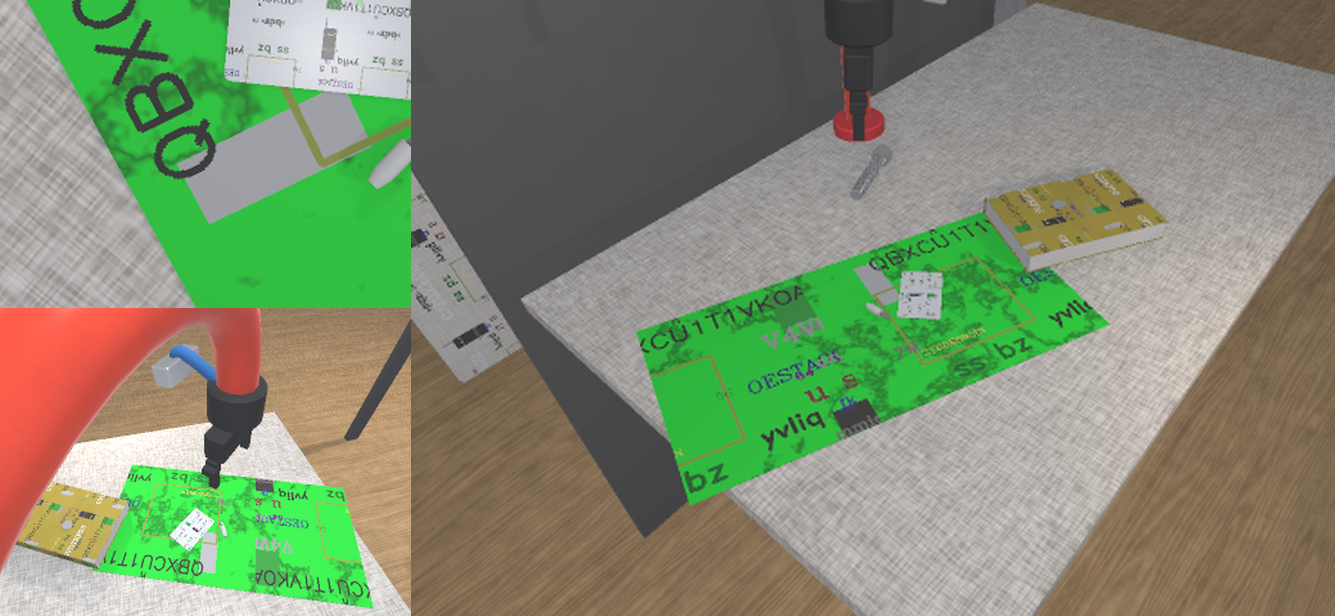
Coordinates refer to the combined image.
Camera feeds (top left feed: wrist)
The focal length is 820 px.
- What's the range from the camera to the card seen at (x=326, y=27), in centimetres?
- 35 centimetres
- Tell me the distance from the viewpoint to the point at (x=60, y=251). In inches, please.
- 15 inches
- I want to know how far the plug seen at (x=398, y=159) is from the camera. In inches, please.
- 14 inches
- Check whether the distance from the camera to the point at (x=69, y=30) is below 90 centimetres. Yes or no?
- Yes
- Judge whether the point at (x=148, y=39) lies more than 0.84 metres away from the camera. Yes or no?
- No
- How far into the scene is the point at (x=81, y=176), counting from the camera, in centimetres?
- 38 centimetres
